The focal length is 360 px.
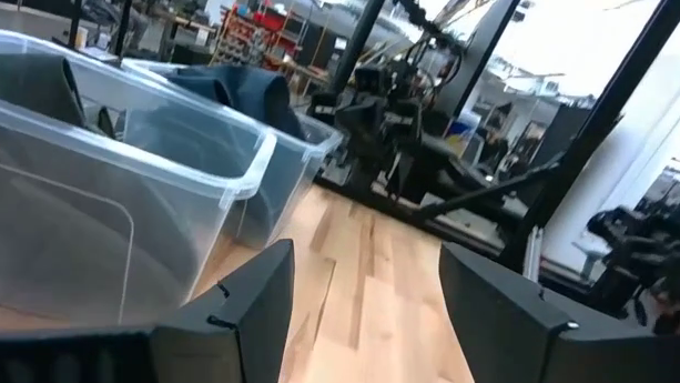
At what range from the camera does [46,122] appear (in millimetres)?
208

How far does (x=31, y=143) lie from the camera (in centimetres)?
21.4

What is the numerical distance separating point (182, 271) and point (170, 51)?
150.01 inches

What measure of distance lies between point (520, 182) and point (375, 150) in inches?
14.01

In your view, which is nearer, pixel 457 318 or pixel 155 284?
pixel 457 318

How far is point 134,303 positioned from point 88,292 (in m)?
0.03

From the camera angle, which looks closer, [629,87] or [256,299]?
[256,299]

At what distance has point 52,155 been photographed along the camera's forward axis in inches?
8.59

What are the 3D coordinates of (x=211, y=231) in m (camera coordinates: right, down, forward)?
(-0.093, 0.029, 0.260)

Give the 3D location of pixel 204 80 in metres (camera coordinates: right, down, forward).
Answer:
(-0.175, -0.144, 0.464)

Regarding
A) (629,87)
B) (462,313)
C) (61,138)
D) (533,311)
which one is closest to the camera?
(533,311)

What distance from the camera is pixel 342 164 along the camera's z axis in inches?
30.11

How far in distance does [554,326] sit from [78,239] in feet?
0.96

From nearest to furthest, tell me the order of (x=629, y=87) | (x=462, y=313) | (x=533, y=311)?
(x=533, y=311) < (x=462, y=313) < (x=629, y=87)

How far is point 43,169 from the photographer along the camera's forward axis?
0.22m

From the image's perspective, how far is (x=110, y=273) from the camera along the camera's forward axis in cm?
26.8

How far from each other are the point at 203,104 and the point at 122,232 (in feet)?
0.74

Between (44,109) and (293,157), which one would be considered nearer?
(44,109)

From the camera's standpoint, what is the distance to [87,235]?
25.1 cm

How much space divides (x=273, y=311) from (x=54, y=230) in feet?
0.81

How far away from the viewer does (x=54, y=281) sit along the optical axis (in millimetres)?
265

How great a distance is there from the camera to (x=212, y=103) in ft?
1.43

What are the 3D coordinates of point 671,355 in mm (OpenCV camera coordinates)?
(38, 19, 41)
